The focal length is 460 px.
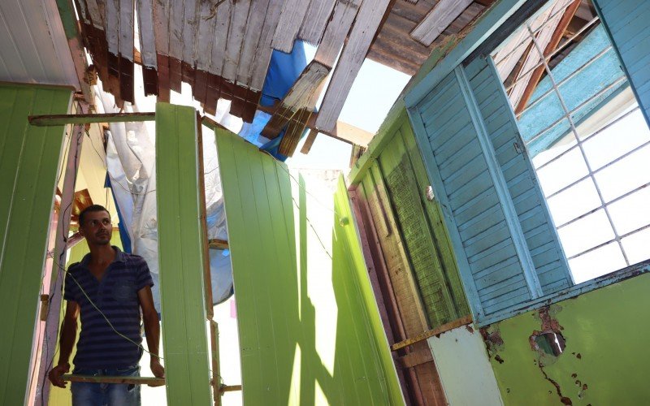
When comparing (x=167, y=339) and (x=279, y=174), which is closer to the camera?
(x=167, y=339)

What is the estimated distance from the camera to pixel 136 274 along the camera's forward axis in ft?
10.1

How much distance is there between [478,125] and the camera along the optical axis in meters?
3.52

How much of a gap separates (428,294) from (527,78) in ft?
7.65

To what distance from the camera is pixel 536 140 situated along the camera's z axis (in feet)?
16.4

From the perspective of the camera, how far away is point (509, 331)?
3.21 m

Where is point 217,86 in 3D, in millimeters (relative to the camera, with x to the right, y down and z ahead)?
(-967, -1048, 4176)

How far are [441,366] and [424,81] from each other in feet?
7.81

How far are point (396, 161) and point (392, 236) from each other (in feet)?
2.65

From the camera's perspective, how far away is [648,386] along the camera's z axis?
7.93 feet

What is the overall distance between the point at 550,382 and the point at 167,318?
2359 mm

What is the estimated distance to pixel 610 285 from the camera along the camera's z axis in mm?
2627

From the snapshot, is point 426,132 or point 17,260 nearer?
point 17,260

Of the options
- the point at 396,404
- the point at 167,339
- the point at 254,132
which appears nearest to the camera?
the point at 167,339

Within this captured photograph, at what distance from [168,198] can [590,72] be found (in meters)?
4.04

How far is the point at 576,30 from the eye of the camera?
14.3 feet

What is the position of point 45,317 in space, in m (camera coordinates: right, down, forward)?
(-1.69, 0.69, 2.80)

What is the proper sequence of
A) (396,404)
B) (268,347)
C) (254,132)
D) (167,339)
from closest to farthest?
(167,339), (268,347), (396,404), (254,132)

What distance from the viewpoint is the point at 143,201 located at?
13.6 ft

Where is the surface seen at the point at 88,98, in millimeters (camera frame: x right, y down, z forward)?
(-1903, -839, 3734)

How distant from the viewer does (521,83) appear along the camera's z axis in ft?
15.0

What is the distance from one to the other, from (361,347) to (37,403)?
216 centimetres
